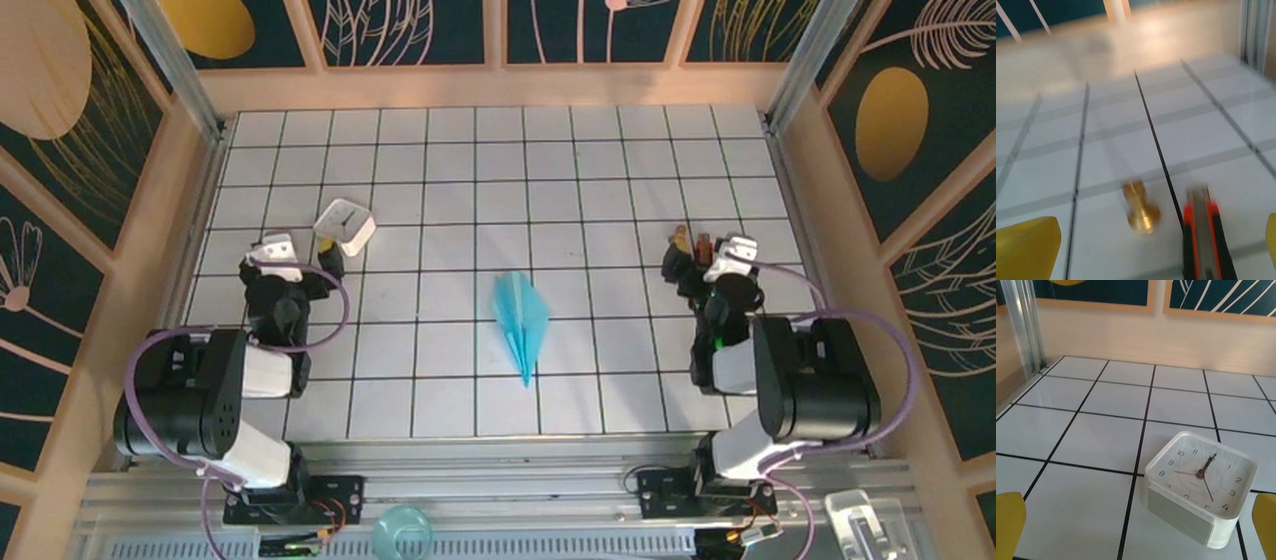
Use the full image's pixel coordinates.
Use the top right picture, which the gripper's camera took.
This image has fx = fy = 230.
Prompt: Along the approach direction, how far must the gripper still advance to reach the brass knob at (1140, 210) (inches)? Just the number.
Response: 3.2

Prompt: Next target the orange-black utility knife at (1206, 239): what gripper-frame move gets the fingertips there (inches)?
Response: 1.3 right, 2.5 down, 1.9 forward

Prompt: Give me the side offset to the brass knob at (1140, 210), measured from the fingertips. Give it in inches.
Response: 0.6 left

